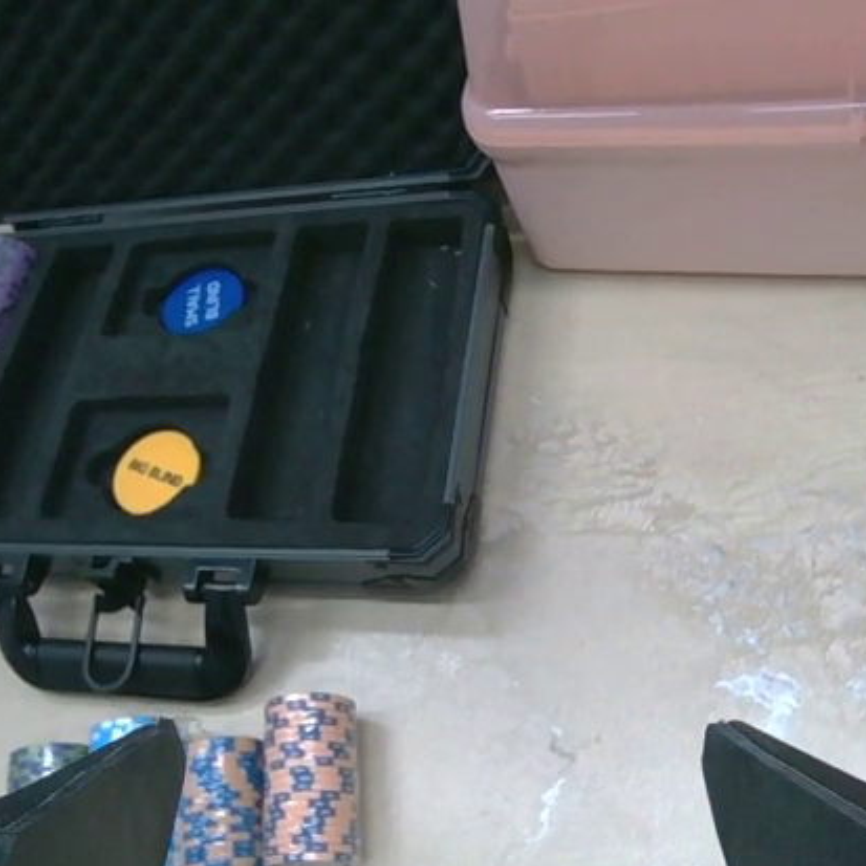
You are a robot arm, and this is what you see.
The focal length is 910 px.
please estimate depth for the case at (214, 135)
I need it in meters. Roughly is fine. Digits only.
0.51
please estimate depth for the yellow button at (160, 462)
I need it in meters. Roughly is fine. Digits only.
0.46
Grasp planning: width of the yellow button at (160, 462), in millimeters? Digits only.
48
